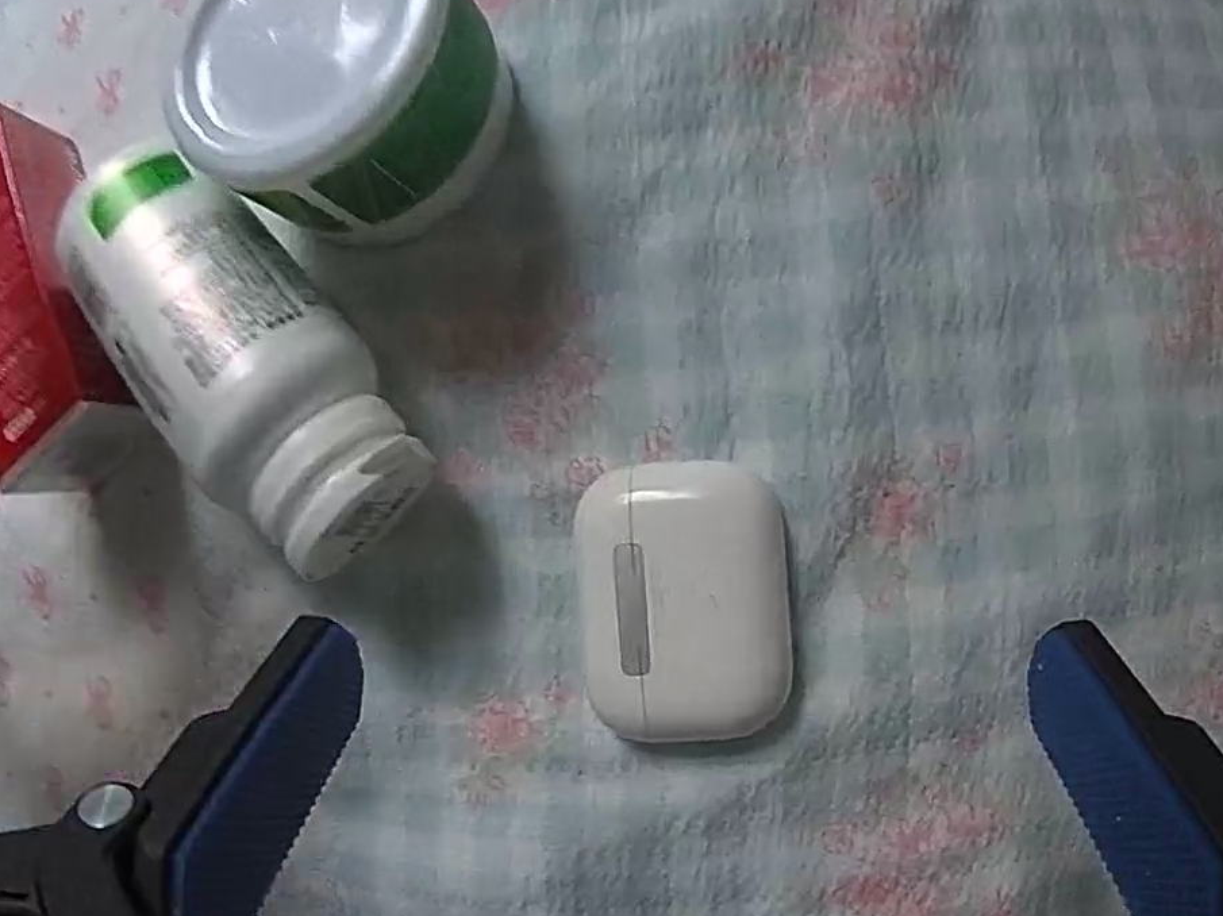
What's the minimum gripper opening that fits around the white earbud case seen at (685, 603)? -> 1.7 inches
How much is the distance from the bottle seen at (230, 339) to the white earbud case seen at (685, 603)? -> 4.1 inches
